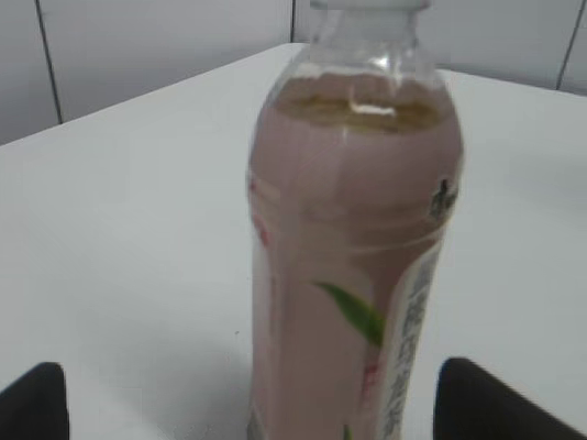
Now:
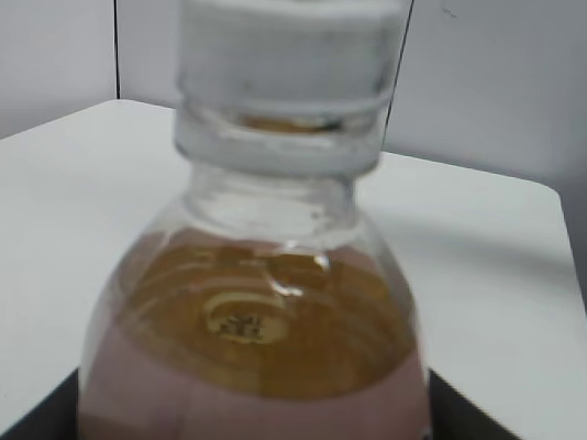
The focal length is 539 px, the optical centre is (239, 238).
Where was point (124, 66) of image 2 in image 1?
[300, 13]
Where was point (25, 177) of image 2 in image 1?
[209, 108]
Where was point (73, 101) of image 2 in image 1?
[252, 47]
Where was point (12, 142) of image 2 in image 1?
[200, 81]
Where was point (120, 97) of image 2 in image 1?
[293, 40]
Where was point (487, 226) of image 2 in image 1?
out of view
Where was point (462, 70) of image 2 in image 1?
out of view
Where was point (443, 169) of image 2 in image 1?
out of view
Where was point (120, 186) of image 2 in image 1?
hidden
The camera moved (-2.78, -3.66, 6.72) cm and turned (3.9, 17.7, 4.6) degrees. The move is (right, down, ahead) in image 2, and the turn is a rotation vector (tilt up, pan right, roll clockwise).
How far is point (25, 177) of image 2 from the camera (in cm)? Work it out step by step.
Same point in image 1: (209, 108)
Lens distortion: small
Without the rotation = (209, 108) rotated by (-3.9, -17.7, -4.6) degrees = (25, 149)
Disparity in y = 149 − 177 = -28 px
Pixels from centre = 149 − 238 = -89 px
Depth = (focal length × move down − pixels from centre × move ahead) / disparity = (539 × (-3.66) − (-89) × 6.72) / (-28) = (-1972.74 − (-598.08)) / (-28) = -1374.66 / (-28) = 49.1 cm
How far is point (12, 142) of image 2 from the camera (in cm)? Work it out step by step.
Same point in image 1: (200, 81)
Lens distortion: small
Without the rotation = (200, 81) rotated by (-3.9, -17.7, -4.6) degrees = (13, 121)
Disparity in y = 121 − 142 = -21 px
Pixels from centre = 121 − 238 = -117 px
Depth = (focal length × move down − pixels from centre × move ahead) / disparity = (539 × (-3.66) − (-117) × 6.72) / (-21) = (-1972.74 − (-786.24)) / (-21) = -1186.5 / (-21) = 56.5 cm
